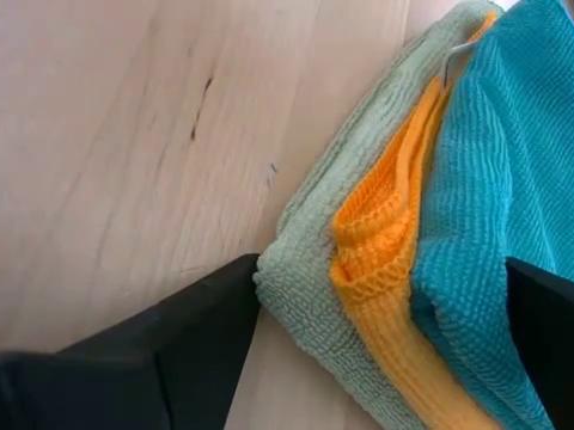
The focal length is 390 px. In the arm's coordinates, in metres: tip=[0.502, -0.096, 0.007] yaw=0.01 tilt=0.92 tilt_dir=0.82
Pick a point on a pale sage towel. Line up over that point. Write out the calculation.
Pale sage towel: pixel (299, 277)
Going straight down, the gripper lands at: (372, 281)
Offset right in the picture ≈ -0.023 m
Offset up in the picture ≈ 0.000 m
Picture right, in the arm's axes = (cos(yaw), sin(yaw)) = (cos(0.01), sin(0.01)) = (1.000, 0.010)
Picture up, in the arm's axes = (-sin(yaw), cos(yaw)) = (-0.010, 1.000)
Move = offset right × picture right + offset up × picture up = -0.023 × (1.000, 0.010) + 0.000 × (-0.010, 1.000) = (-0.023, 0.000) m
Target = tip + move = (0.502, -0.096) + (-0.023, 0.000) = (0.479, -0.096) m
Length of the move = √((-0.023)² + 0.000²) = 0.023 m
Lined up before moving (within 0.02 m)? 0.023 ≥ 0.02, so no
